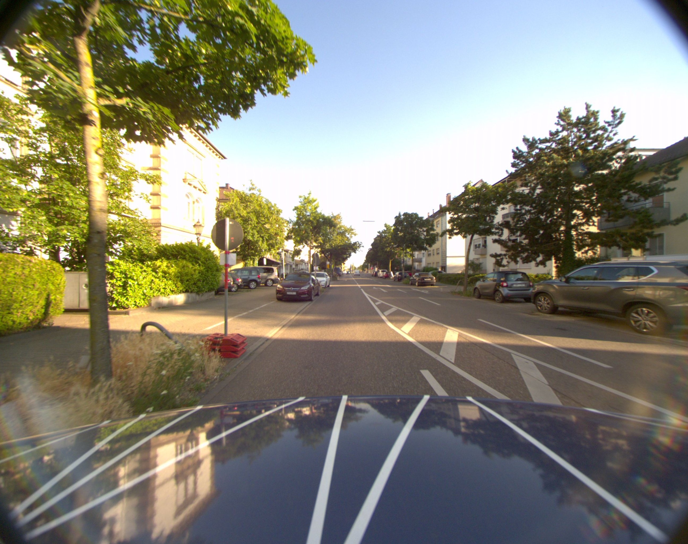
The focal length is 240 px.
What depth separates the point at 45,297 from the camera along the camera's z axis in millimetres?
5289

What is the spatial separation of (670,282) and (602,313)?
1.58 meters

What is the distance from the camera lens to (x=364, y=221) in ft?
103

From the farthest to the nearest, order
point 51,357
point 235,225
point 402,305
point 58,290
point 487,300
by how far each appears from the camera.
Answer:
1. point 235,225
2. point 487,300
3. point 402,305
4. point 58,290
5. point 51,357

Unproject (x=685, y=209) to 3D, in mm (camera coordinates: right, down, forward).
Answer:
(18792, -3567, 13350)

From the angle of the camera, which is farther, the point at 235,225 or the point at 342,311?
the point at 235,225

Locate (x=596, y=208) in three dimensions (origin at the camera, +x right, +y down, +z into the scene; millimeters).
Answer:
(13148, -3470, 12635)

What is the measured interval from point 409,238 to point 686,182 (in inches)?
688

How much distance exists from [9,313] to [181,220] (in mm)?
16005

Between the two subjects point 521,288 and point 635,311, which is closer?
point 635,311

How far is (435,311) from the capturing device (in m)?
9.34

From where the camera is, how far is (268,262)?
137ft

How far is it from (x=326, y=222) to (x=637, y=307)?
15.7 m

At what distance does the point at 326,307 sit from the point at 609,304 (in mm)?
9209

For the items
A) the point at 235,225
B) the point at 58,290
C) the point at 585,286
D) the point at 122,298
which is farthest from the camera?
the point at 235,225

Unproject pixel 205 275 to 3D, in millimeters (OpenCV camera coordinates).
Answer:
(-6569, 14, 11345)

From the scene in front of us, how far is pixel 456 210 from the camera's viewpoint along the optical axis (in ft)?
49.5

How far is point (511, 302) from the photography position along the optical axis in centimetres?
1248

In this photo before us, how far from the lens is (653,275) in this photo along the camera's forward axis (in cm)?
582

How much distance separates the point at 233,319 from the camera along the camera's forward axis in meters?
8.03

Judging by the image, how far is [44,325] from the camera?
5.42 meters

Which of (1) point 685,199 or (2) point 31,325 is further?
(1) point 685,199

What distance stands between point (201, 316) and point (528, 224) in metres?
18.6
